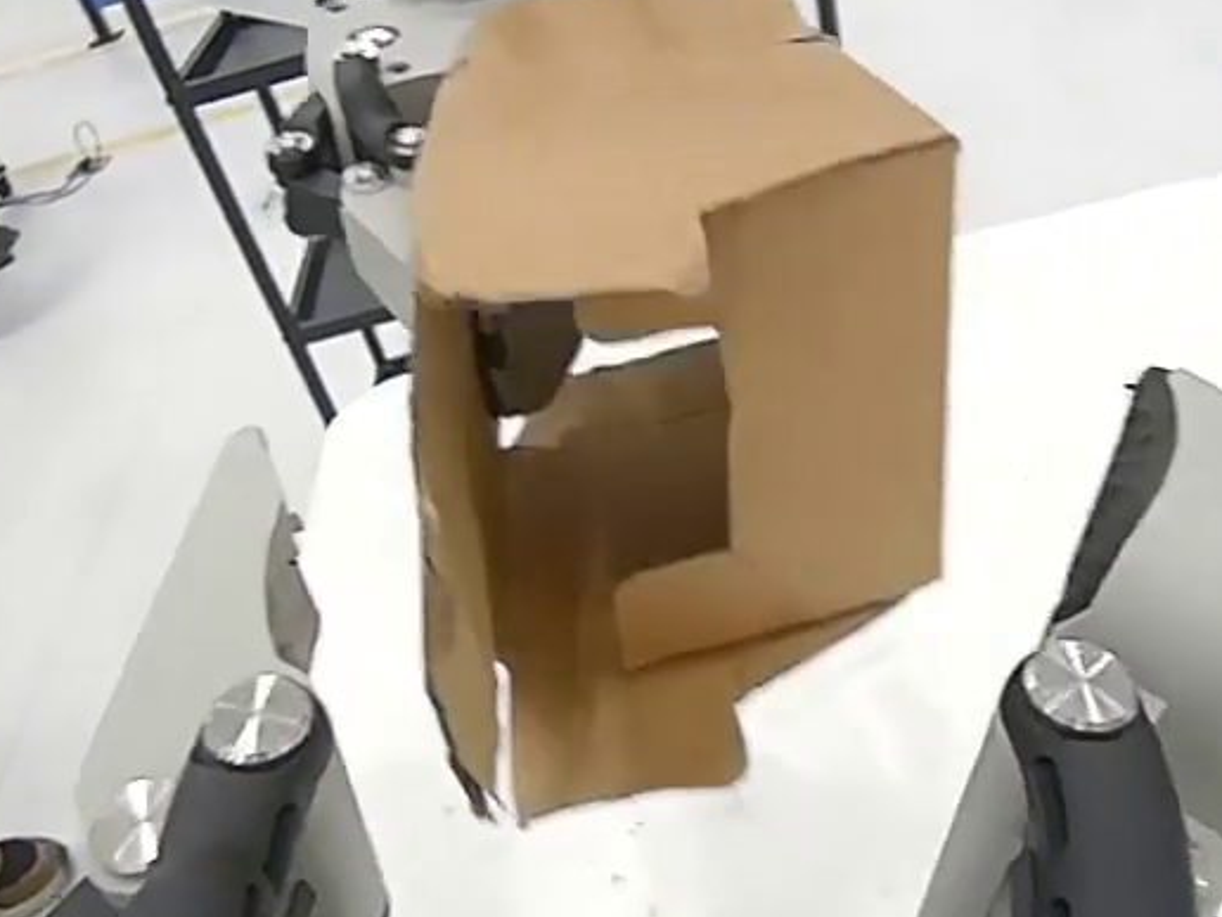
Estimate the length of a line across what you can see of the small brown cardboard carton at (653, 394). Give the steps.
Physical size: about 8.1 cm
Edges: (413, 394), (943, 394)
Size in pixels = 943 - 413 = 530 px
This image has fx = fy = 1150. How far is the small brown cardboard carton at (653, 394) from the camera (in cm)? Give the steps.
Depth = focal length * physical size / size in pixels = 1150 * 8.1 / 530 = 17.6 cm
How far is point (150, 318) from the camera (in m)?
2.40
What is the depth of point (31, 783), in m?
1.40
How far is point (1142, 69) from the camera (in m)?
2.30
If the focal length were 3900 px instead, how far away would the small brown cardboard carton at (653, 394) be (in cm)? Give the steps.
Depth = focal length * physical size / size in pixels = 3900 * 8.1 / 530 = 59.6 cm
